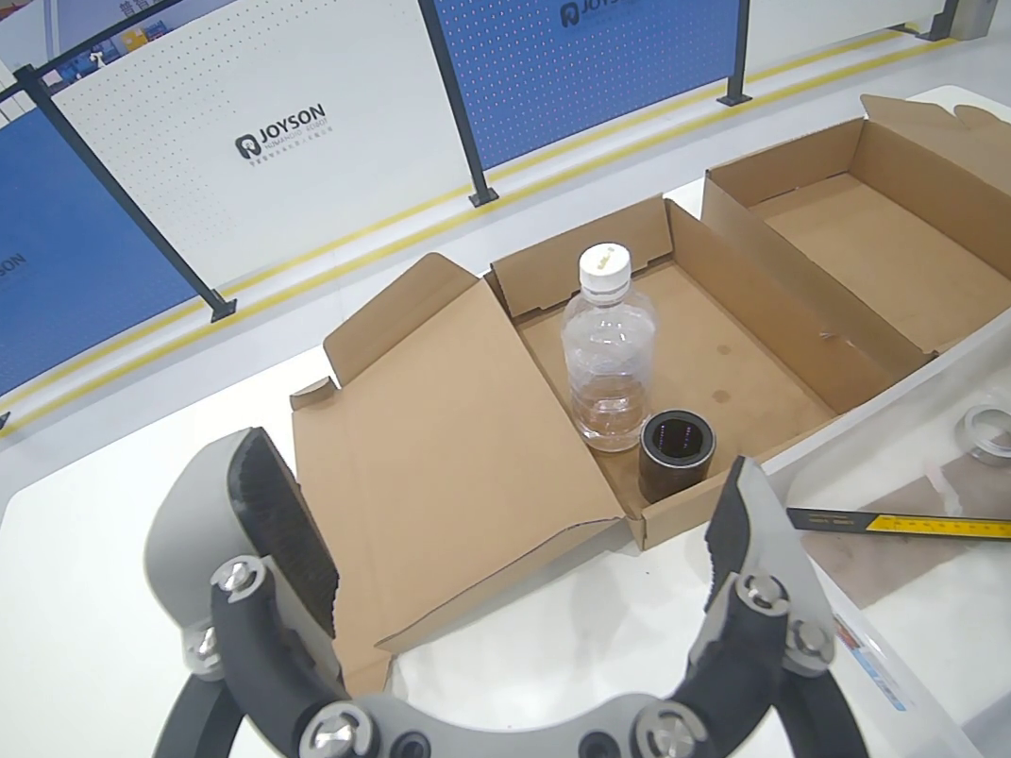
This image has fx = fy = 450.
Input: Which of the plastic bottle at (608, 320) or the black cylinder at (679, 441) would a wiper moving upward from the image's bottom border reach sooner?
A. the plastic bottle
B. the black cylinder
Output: B
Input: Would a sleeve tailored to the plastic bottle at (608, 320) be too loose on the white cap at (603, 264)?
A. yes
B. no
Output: A
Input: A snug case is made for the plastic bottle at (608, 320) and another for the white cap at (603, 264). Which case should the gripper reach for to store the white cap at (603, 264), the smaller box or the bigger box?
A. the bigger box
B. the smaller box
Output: B
